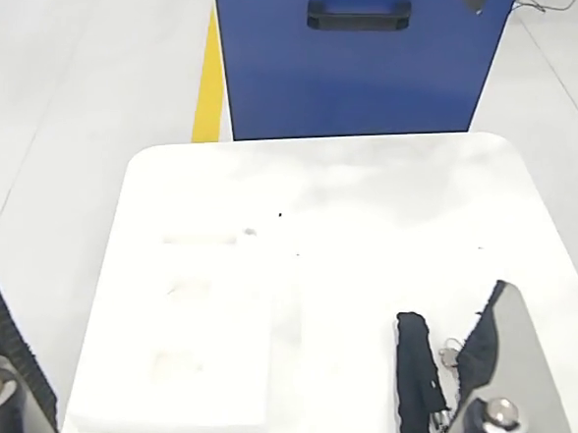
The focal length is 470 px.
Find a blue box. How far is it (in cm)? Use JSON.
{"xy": [351, 30], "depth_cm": 66.9}
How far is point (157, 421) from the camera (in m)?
0.46
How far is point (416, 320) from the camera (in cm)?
51.9
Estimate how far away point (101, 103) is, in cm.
187.7
